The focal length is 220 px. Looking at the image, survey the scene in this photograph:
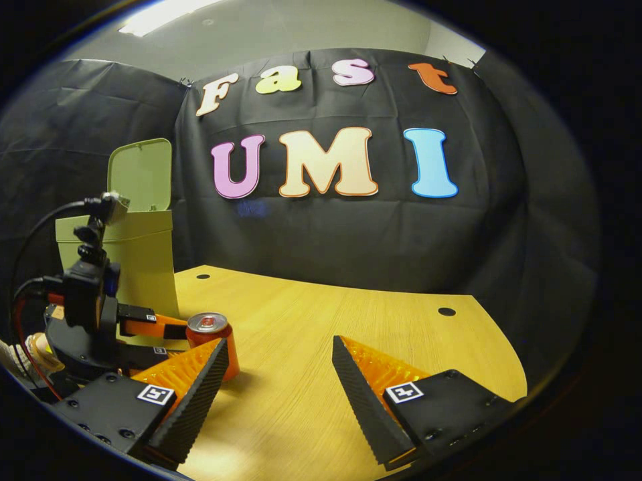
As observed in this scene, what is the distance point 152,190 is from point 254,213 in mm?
476

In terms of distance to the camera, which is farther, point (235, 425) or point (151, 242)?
point (151, 242)

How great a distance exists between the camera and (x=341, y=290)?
0.68m

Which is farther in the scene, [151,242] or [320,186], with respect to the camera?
[320,186]

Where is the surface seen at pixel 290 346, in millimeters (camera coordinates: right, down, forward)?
(-49, 221, 362)

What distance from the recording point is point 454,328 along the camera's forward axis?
0.42 meters

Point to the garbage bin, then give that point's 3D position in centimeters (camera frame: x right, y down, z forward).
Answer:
[140, 261], at (-26.6, 2.9, 24.5)

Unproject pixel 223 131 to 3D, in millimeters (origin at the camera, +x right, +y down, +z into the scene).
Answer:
(-410, -593, 831)

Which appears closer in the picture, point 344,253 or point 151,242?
point 151,242

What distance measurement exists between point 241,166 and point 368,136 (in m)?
0.51

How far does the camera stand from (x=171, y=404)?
4.5 cm

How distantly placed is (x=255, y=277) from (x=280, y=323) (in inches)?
14.56

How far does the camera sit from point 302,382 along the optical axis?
26.0 centimetres

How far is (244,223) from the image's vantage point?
32.60 inches

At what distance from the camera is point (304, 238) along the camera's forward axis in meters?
0.76

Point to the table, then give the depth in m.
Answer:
(323,321), 0.472 m

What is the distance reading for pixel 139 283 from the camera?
0.781ft

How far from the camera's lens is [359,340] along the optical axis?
0.39 m

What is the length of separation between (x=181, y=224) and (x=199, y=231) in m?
0.14
